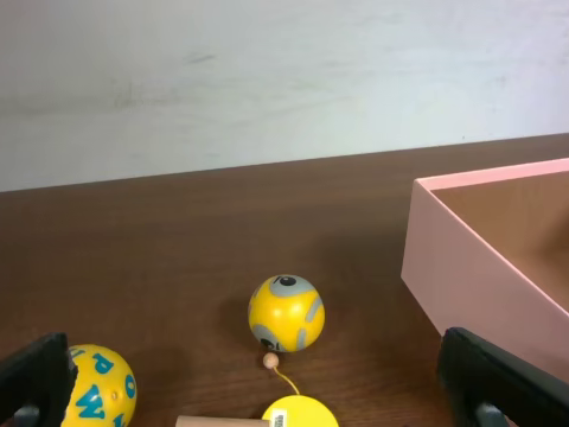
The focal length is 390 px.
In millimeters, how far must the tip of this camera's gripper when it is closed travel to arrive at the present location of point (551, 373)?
190

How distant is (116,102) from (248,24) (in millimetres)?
220

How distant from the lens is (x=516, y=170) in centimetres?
32.9

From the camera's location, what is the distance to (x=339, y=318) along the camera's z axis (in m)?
0.328

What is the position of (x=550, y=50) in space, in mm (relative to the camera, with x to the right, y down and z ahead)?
(395, -243, 594)

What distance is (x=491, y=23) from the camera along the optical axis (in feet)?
1.850

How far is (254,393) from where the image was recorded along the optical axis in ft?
0.886

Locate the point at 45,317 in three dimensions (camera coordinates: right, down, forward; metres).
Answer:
(-0.224, 0.097, 0.344)

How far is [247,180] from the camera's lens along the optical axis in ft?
1.881

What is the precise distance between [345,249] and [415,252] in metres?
0.091

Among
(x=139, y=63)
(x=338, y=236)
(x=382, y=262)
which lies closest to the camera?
(x=382, y=262)

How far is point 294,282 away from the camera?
28.2 cm

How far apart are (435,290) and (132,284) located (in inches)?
11.13

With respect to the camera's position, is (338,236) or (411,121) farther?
(411,121)

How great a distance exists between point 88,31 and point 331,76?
1.125 feet

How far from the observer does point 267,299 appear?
0.275 m

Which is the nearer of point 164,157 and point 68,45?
point 68,45

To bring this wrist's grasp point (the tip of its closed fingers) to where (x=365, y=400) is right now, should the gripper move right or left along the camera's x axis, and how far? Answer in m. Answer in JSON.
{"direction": "right", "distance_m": 0.062}

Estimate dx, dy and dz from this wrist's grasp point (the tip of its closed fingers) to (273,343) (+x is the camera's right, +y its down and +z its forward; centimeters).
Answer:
(-0.1, 5.8, 17.6)

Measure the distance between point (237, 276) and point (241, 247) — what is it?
0.052 metres

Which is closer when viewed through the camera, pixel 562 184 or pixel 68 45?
pixel 562 184

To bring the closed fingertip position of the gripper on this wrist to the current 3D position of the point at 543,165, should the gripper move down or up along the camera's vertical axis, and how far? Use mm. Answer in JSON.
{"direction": "up", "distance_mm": 74}

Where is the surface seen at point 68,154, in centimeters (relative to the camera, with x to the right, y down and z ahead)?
(-33.7, -9.1, 57.7)

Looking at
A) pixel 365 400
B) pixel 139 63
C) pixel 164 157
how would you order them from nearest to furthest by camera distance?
pixel 365 400 < pixel 139 63 < pixel 164 157

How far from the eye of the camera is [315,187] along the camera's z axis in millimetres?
540

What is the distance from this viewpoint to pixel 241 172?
1.971 ft

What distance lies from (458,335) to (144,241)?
0.412 m
